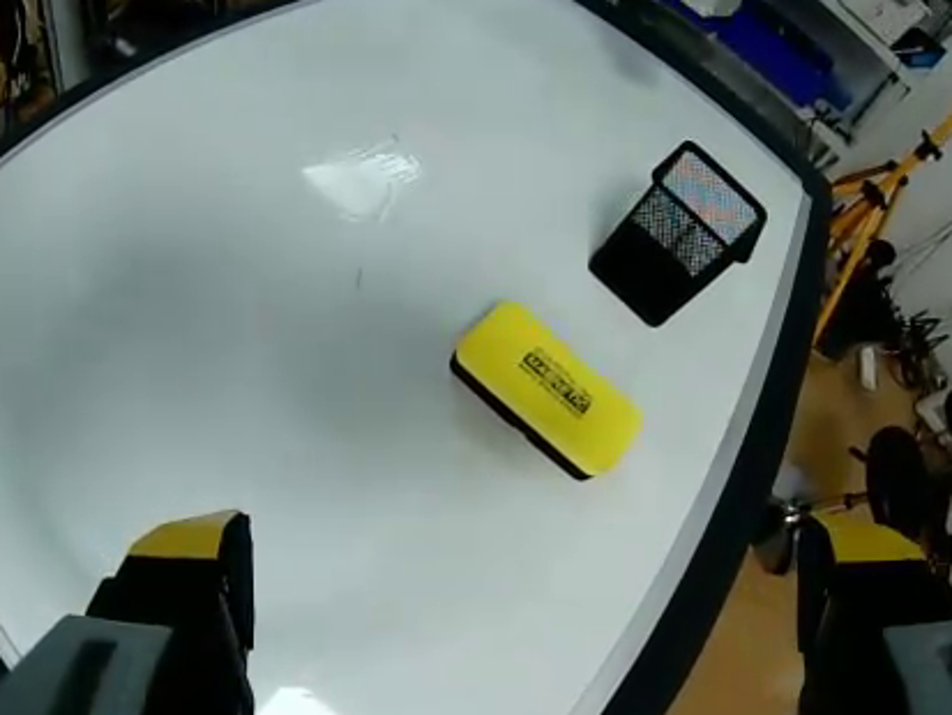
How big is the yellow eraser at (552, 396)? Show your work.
Actual size ≈ 11.0 cm
Edge pixels: (473, 327), (621, 456)
Size in pixels = sqrt((621 - 473)^2 + (456 - 327)^2) = 196 px
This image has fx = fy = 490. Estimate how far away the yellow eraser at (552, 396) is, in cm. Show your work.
Distance from the camera = focal length * actual size / size in pixels = 490 * 11.0 / 196 = 27.5 cm
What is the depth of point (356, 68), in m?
0.38
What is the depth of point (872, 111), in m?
1.53
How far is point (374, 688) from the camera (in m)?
0.18
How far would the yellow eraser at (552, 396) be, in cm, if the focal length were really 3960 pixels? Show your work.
Distance from the camera = focal length * actual size / size in pixels = 3960 * 11.0 / 196 = 222.2 cm
